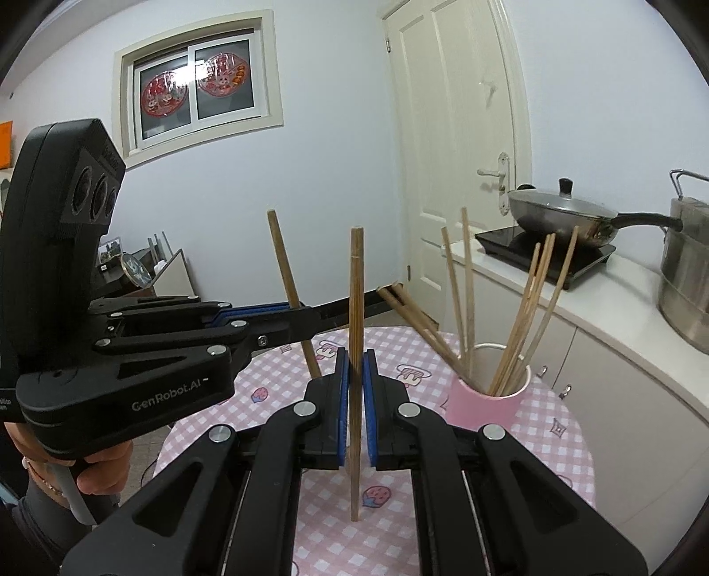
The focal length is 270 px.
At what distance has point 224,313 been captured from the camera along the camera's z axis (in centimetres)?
13.0

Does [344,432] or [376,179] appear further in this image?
[376,179]

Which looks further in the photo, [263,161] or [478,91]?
[263,161]

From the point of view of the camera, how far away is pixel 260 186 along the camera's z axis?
1.405 m

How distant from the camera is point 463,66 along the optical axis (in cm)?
82.2

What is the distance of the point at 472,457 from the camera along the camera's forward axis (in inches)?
2.42

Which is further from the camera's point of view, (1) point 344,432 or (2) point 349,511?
(2) point 349,511

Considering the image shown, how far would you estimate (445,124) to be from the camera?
42.84 inches

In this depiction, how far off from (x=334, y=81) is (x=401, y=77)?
391 millimetres

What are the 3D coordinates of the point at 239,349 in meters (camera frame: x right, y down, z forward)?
(-0.047, 0.025, 0.105)

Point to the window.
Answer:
(197, 91)

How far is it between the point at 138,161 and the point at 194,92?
517 mm

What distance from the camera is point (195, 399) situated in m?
0.077

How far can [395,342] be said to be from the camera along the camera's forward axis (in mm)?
464

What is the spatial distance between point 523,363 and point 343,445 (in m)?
0.235

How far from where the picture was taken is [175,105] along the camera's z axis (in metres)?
1.084

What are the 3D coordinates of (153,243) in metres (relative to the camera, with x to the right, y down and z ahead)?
(-1.150, -0.261, 1.260)

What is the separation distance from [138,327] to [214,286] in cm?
159.6
